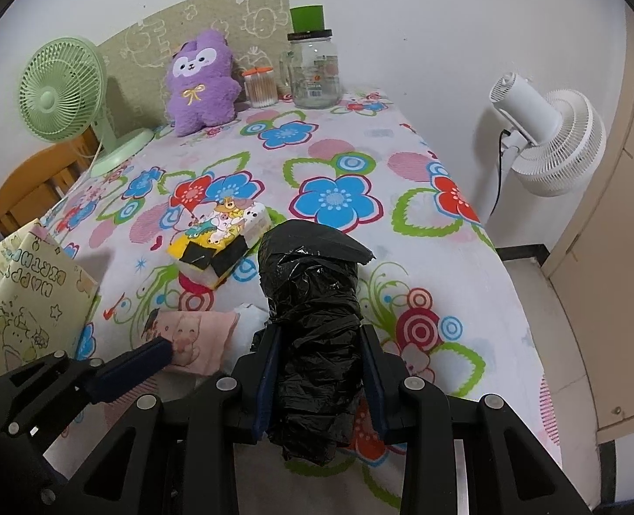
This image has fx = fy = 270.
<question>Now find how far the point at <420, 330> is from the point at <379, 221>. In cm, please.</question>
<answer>The vector from the point at <379, 221> to the point at <420, 330> has a length of 9.7 cm.</answer>
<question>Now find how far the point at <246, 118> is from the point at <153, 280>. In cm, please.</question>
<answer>The vector from the point at <153, 280> to the point at <246, 118> has a length of 34.4 cm.</answer>
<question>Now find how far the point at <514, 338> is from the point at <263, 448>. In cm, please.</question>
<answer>The vector from the point at <263, 448> to the point at <514, 338> has a length of 16.7 cm.</answer>
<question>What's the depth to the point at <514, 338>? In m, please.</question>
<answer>The z-distance from the camera to the point at <514, 338> is 0.136 m.</answer>
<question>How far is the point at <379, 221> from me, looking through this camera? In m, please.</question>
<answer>In camera coordinates, the point at <379, 221> has a depth of 0.214 m.</answer>
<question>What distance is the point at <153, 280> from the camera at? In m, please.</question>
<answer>The camera sees the point at <153, 280> at a depth of 0.200 m.</answer>
